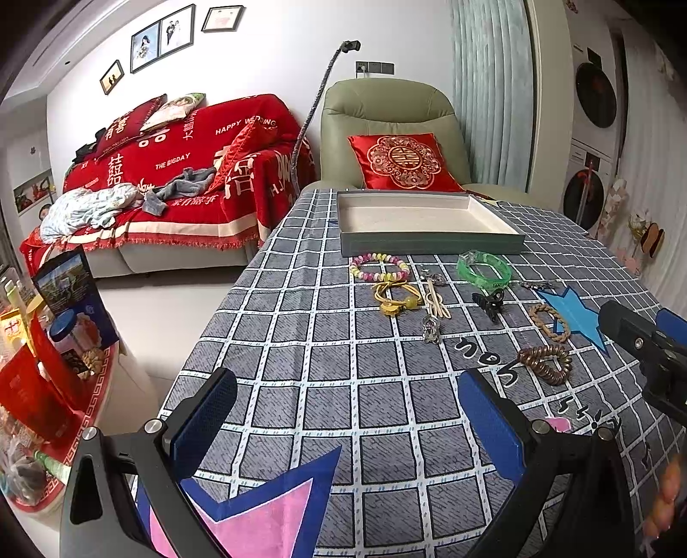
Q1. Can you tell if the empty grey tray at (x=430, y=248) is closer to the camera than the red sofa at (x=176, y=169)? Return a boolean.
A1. true

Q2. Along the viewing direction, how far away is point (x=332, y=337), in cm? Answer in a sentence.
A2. Point (x=332, y=337) has a depth from the camera of 23.6 centimetres.

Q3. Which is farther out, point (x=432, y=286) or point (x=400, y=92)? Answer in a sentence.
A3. Depth comparison of point (x=432, y=286) and point (x=400, y=92): the farther is point (x=400, y=92).

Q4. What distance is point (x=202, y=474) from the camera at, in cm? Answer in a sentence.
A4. Point (x=202, y=474) has a depth from the camera of 12.8 centimetres.

